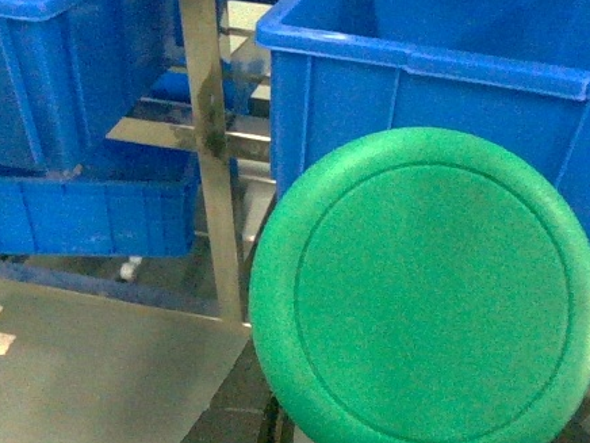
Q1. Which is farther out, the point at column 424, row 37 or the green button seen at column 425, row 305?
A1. point at column 424, row 37

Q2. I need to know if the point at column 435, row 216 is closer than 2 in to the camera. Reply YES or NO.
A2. NO

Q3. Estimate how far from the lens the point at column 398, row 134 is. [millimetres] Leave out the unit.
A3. 64

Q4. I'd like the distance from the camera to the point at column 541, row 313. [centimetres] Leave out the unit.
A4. 6.4

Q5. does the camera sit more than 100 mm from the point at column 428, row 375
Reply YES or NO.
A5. NO

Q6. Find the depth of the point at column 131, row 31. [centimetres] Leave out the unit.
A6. 59.0

